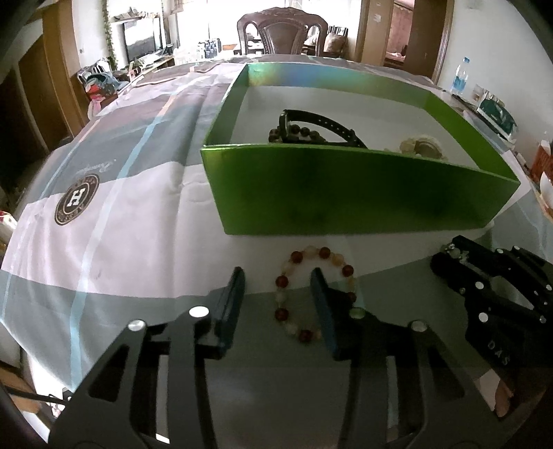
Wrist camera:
Query: Need the closer of the point at (209, 155) and the point at (275, 201) to the camera.
Result: Closer: the point at (209, 155)
Query: Need the closer of the point at (222, 262) and the point at (280, 150) to the camera.
Result: Closer: the point at (280, 150)
Query: Need the closer of the point at (221, 379) and the point at (457, 232) to the camera.
Result: Closer: the point at (221, 379)
Query: If I'm looking through this camera, how far away is the point at (166, 365)?
Result: Estimated at 0.091 meters.
Query: I want to know how far the point at (222, 262) is from the point at (457, 232).
Result: Close to 0.213 meters.
Query: Say how far the point at (221, 379) is from the point at (275, 201).
Result: Estimated: 0.107 meters.
